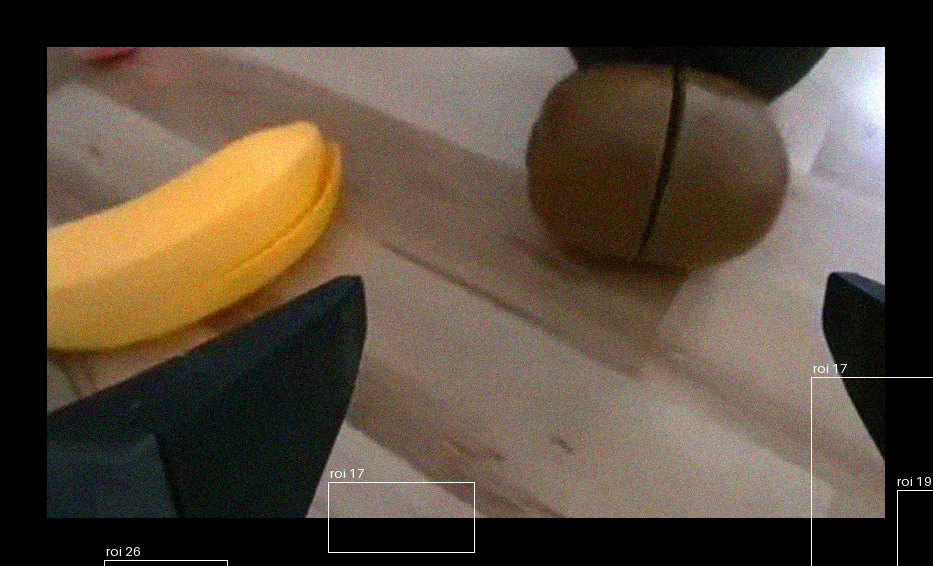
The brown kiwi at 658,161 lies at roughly 143 mm from the camera.
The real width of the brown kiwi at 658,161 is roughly 63 mm.
